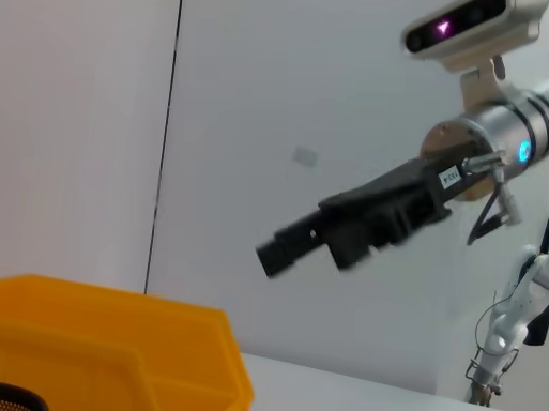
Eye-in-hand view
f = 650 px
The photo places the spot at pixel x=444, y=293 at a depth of 770 mm.
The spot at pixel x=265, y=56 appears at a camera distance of 836 mm.
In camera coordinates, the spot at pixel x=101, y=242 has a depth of 766 mm.
